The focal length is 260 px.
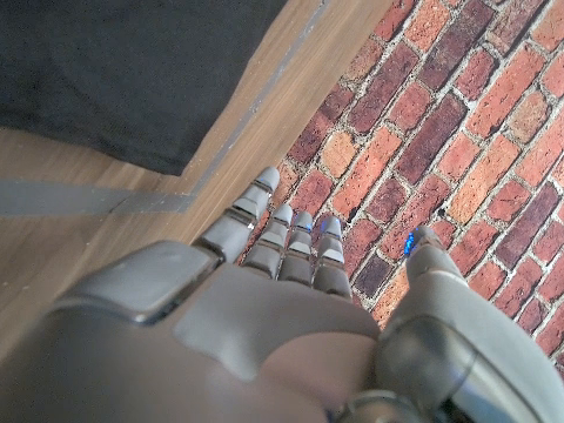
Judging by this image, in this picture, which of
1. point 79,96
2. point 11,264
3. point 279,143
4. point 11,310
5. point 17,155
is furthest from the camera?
point 279,143

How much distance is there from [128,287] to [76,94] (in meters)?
0.074

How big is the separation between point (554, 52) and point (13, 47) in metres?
0.758

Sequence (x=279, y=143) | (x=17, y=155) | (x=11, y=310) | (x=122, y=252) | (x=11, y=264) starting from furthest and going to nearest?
(x=279, y=143) > (x=122, y=252) > (x=11, y=310) > (x=11, y=264) > (x=17, y=155)

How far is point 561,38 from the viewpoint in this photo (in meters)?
0.448

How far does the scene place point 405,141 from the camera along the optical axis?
515 millimetres

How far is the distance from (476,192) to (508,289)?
0.698ft

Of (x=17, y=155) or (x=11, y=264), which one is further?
(x=11, y=264)

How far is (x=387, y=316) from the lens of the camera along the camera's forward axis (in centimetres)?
53.9

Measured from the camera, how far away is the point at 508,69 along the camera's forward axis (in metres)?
0.471

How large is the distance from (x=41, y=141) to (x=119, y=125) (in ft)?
0.133

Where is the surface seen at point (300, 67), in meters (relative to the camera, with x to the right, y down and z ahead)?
(0.024, -0.155, 0.311)

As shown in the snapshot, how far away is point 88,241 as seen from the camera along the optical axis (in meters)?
0.196

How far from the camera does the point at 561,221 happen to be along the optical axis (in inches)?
18.67

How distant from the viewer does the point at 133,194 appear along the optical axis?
20.4 centimetres

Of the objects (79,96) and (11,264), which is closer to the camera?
(79,96)

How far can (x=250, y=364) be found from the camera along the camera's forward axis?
5.5 cm

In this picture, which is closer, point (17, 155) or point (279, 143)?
point (17, 155)

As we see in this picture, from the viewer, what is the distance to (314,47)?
0.306 metres

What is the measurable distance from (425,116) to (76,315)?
596 millimetres

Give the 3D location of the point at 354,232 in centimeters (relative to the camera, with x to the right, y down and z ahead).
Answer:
(15.6, 4.1, 53.7)

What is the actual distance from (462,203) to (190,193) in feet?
1.706

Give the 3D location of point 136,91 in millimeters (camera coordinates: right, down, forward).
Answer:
(-57, -45, 118)
